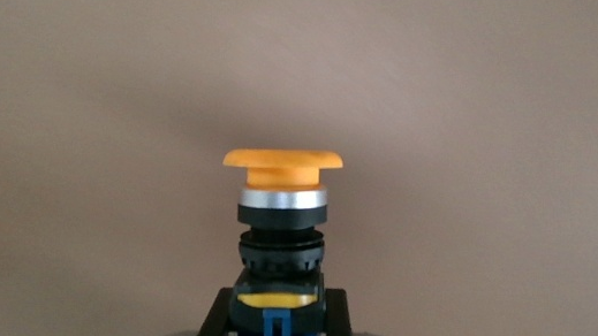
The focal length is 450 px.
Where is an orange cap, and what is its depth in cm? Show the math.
Pixel: (273, 169)
Edges: (282, 150), (282, 190)
Size in the image = 190 - 150 = 40 px
Actual size ≈ 1.3 cm
Depth = focal length · actual size / size in the image = 450 · 1.3 / 40 = 14.6 cm
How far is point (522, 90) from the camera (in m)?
0.39
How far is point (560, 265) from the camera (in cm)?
40.9
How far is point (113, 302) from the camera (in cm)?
41.6
